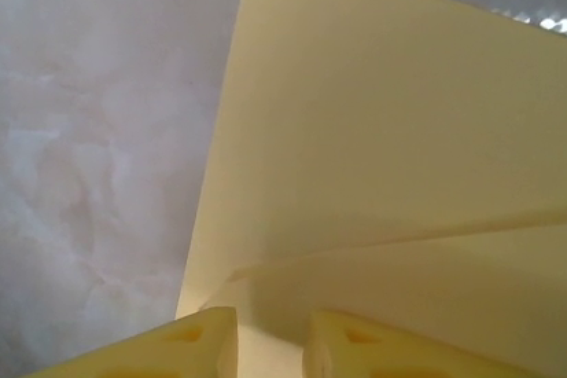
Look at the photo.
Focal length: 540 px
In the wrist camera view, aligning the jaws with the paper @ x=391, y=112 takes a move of 16 mm right and 41 mm up.
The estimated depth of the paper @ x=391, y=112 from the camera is 77 mm.
